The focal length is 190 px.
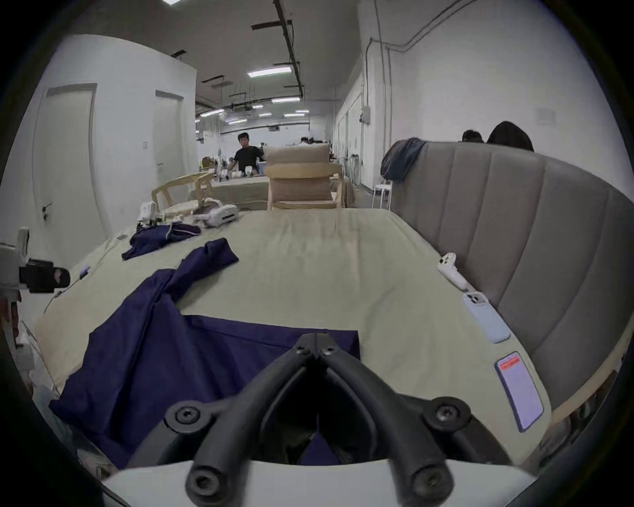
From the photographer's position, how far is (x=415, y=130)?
2.539m

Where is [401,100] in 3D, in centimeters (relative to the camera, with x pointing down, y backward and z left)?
(-290.0, -253.5, -159.9)

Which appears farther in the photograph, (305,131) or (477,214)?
(305,131)

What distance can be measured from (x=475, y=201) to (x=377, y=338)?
1.426 ft

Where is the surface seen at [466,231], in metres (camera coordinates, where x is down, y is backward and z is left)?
(-0.064, -0.421, -0.423)

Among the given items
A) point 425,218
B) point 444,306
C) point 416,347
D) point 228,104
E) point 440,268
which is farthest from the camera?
point 228,104

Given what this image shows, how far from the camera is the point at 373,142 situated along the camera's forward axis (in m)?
3.139

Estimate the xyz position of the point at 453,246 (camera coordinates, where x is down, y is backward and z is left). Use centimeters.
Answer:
(-2.4, -48.2, -42.1)

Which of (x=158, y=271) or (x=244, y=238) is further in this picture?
(x=244, y=238)

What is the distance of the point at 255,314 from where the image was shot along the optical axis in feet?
1.157

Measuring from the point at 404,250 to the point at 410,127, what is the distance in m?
3.451

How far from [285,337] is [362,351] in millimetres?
130

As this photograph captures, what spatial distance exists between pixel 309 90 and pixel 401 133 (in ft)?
16.658

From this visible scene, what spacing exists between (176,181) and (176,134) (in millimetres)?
2016

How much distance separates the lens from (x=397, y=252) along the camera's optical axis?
0.569 metres

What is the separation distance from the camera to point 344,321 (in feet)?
1.114

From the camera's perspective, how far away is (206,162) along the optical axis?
205.93 inches

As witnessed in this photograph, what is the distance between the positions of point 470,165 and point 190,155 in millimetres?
4224

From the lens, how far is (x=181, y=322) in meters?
0.276

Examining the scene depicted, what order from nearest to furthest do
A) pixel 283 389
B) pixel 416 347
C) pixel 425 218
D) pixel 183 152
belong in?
pixel 283 389 → pixel 416 347 → pixel 425 218 → pixel 183 152

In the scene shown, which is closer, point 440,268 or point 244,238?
point 440,268

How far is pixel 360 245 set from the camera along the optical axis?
2.014ft

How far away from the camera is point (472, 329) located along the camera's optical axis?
0.923 feet
